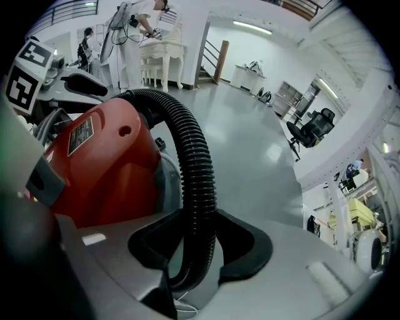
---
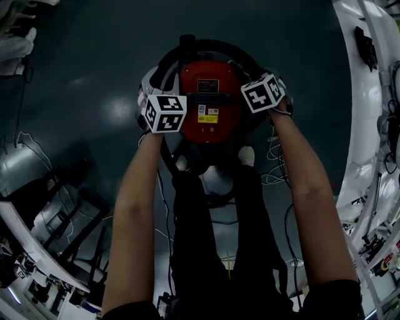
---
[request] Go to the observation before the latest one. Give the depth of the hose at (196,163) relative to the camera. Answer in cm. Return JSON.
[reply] {"answer_cm": 9.2}
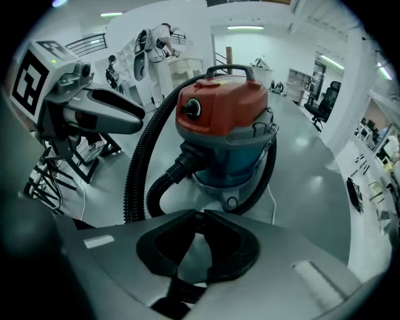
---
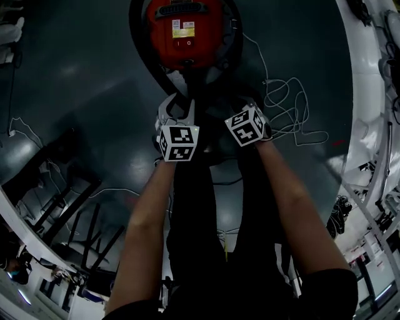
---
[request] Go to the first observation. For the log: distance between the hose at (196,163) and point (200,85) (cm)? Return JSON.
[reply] {"answer_cm": 245.9}
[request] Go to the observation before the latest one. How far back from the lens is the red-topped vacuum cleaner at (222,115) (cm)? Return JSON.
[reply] {"answer_cm": 16.0}
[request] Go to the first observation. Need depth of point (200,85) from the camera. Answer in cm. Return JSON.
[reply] {"answer_cm": 181.9}
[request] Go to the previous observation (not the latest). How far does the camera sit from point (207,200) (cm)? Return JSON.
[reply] {"answer_cm": 43.2}
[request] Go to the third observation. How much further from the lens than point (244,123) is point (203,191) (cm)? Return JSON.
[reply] {"answer_cm": 28.6}
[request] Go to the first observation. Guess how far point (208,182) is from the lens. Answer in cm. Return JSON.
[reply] {"answer_cm": 9.0}
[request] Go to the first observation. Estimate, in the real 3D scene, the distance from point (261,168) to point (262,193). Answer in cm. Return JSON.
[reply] {"answer_cm": 21.2}
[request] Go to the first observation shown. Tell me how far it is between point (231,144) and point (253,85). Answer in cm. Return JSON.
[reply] {"answer_cm": 362.9}
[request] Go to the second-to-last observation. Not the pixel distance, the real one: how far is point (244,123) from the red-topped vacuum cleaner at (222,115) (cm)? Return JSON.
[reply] {"answer_cm": 5.7}
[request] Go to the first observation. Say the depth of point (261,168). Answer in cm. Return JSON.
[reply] {"answer_cm": 66.9}
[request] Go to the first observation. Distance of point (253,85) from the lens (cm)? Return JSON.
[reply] {"answer_cm": 262.4}
